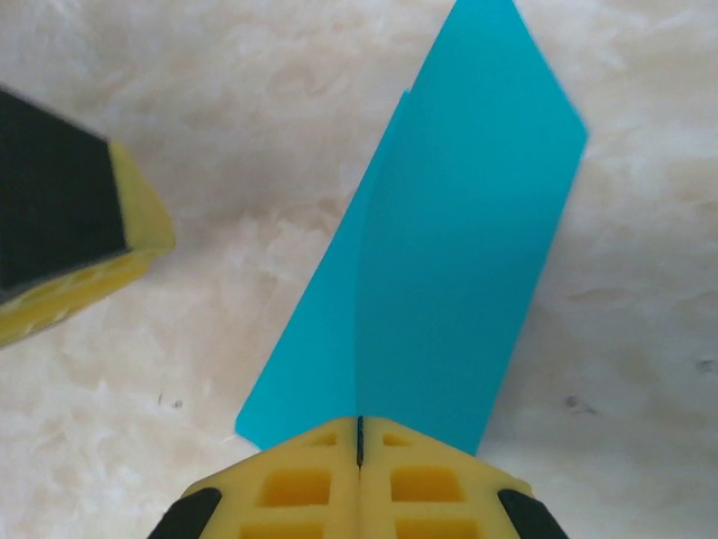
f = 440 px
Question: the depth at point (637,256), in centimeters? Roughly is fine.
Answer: 19

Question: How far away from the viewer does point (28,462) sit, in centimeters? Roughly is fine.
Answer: 22

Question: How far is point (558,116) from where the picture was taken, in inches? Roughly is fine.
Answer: 8

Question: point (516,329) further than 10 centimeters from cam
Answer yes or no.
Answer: Yes.

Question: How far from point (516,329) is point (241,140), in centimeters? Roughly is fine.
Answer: 17

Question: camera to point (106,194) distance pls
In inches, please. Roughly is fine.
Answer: 5

